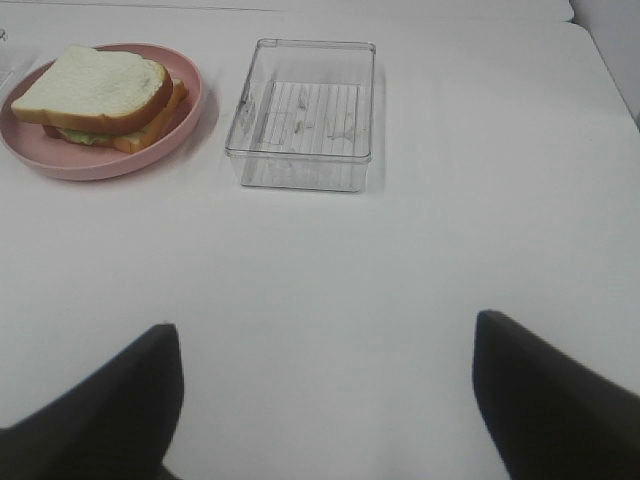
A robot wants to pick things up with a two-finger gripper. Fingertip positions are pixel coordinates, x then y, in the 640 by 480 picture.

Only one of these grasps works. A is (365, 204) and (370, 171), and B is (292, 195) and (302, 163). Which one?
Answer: B

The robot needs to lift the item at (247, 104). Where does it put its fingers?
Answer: [[231, 99], [267, 109]]

